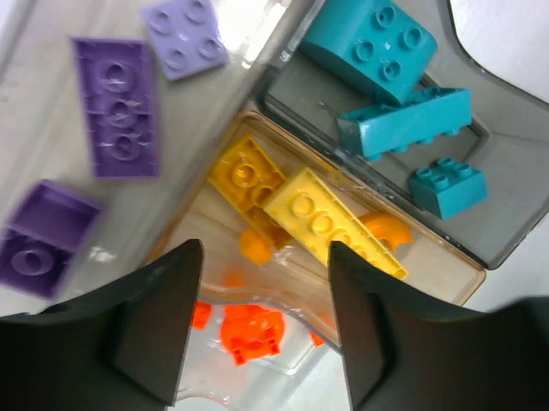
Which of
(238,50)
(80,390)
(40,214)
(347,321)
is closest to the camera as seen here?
(80,390)

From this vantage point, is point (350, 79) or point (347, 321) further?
point (350, 79)

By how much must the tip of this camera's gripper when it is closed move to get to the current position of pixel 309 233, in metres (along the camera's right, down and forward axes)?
(0.024, -0.003, 0.037)

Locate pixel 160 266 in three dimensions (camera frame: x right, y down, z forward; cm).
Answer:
(-3.8, 1.9, 10.9)

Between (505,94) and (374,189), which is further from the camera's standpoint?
(505,94)

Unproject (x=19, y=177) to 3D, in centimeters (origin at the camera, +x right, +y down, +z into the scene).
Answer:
(-13.8, -1.7, 17.7)

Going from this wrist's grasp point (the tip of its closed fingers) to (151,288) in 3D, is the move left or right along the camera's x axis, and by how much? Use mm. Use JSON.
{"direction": "left", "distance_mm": 29}

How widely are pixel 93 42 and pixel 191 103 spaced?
5.2 cm

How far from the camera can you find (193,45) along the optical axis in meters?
0.152

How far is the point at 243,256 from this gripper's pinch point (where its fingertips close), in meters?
0.068

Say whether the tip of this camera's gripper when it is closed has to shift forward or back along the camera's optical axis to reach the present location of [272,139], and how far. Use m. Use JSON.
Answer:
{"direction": "forward", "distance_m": 0.035}

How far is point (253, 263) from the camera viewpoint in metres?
0.214

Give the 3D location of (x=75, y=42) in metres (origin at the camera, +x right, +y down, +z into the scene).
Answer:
(-0.086, -0.072, 0.141)

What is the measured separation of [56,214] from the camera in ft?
0.522

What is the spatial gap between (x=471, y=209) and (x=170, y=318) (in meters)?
0.190

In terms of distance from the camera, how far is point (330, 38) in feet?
0.486

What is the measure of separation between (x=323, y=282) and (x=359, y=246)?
0.053 m

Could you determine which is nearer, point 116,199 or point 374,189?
point 374,189

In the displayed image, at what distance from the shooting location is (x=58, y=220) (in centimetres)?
15.8

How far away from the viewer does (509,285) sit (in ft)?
0.916

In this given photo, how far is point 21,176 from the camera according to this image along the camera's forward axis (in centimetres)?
17.7

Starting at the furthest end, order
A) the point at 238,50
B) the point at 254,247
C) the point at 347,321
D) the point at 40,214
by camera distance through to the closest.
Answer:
the point at 254,247 > the point at 238,50 > the point at 40,214 > the point at 347,321

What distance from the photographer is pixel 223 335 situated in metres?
0.230

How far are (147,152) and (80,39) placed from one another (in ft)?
0.178

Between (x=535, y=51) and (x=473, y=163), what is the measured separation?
0.076 metres

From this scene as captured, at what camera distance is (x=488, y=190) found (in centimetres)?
20.6

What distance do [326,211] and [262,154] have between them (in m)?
0.046
